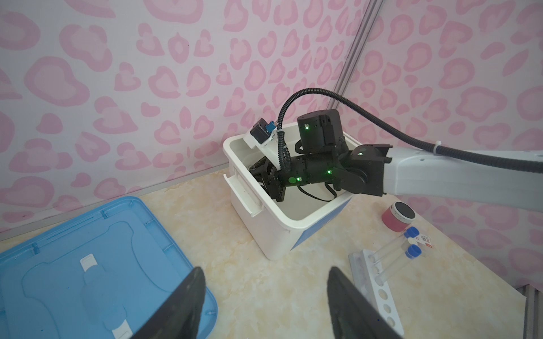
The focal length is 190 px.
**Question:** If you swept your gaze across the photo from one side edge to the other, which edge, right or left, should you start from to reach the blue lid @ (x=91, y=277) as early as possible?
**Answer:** left

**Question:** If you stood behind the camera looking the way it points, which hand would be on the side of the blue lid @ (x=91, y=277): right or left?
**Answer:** left

